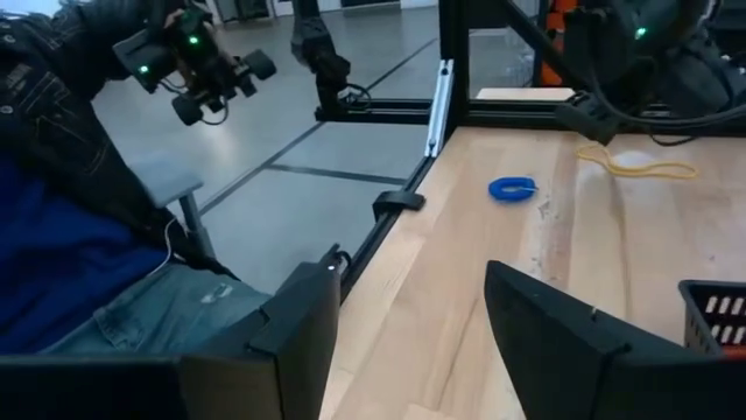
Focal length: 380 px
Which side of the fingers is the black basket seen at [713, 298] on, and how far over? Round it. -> right 21 cm
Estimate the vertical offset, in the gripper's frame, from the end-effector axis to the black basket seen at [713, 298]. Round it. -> down 8 cm
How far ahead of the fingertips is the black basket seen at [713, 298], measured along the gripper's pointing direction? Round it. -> 11 cm
